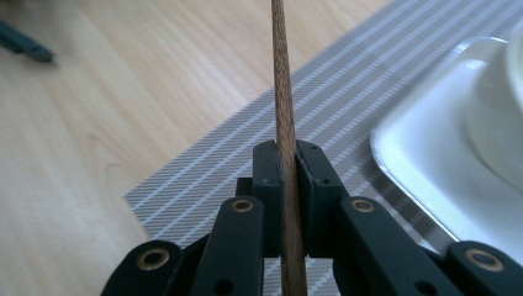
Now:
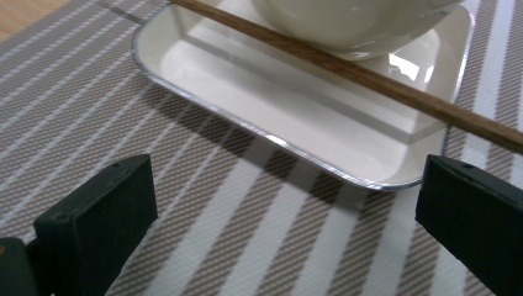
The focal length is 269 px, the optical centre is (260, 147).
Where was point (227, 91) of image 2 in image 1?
[421, 182]
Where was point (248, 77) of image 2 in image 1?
[439, 173]
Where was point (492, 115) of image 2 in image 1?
out of view
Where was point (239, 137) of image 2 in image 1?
[425, 222]
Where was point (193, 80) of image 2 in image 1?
[397, 165]
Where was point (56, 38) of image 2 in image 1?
[300, 98]
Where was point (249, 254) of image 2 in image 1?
out of view
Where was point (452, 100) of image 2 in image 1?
out of view
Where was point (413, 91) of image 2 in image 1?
out of view
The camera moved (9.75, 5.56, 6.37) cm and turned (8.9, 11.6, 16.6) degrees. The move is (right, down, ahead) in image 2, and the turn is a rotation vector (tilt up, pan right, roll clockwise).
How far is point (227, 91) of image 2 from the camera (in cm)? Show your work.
Match in image 1: (421, 182)
Lens distortion: small
With the camera's turn undone = (421, 182) rotated by (-8.9, -11.6, -16.6) degrees = (366, 183)
Shift in x = 366 - 227 = 139 px
Pixels from centre = 366 - 260 = 106 px
Depth = (focal length × move right - pixels from centre × move ahead) / shift = (269 × 9.75 - 106 × 6.37) / 139 = (2622.75 - 675.22) / 139 = 1947.53 / 139 = 14.0 cm
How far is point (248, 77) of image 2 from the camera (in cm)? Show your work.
Match in image 1: (439, 173)
Lens distortion: small
With the camera's turn undone = (439, 173) rotated by (-8.9, -11.6, -16.6) degrees = (377, 170)
Shift in x = 377 - 248 = 129 px
Pixels from centre = 377 - 260 = 117 px
Depth = (focal length × move right - pixels from centre × move ahead) / shift = (269 × 9.75 - 117 × 6.37) / 129 = (2622.75 - 745.29) / 129 = 1877.46 / 129 = 14.6 cm
